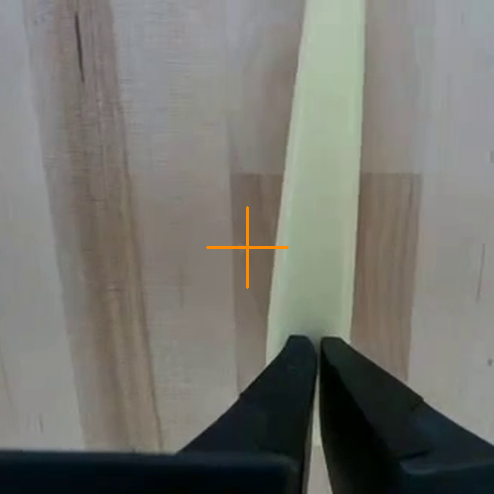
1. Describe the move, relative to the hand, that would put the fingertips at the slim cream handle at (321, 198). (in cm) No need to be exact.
Right by 0cm; up by 4cm; forward by 1cm.
